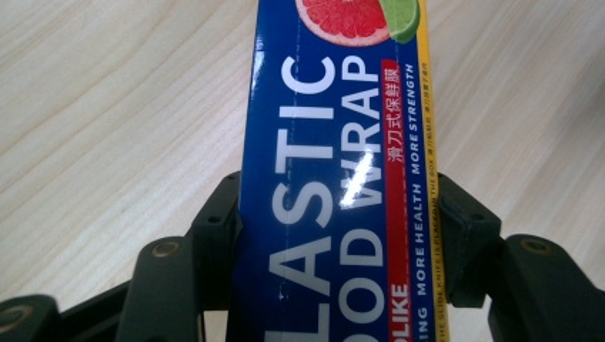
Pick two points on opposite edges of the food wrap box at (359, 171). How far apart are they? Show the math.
True size ~ 5.3 cm
Edges: (243, 171), (435, 171)
Size in pixels = 435 - 243 = 192 px
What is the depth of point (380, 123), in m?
0.089
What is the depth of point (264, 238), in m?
0.080
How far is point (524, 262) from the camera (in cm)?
6.3
